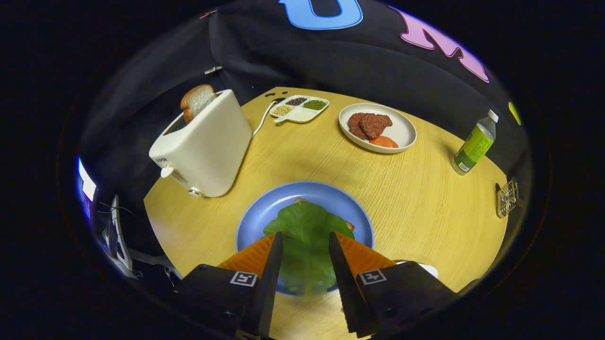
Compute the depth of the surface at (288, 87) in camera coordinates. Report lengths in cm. Close to 61.5 centimetres.
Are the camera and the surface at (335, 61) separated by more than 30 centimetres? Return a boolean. true
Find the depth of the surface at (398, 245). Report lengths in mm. I'd estimate 196 millimetres.
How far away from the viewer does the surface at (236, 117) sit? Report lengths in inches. The camera is 11.3 inches from the surface at (236, 117).
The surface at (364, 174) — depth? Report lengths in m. 0.285 metres.
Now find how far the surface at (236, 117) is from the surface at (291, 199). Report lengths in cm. The distance is about 23.1 centimetres.
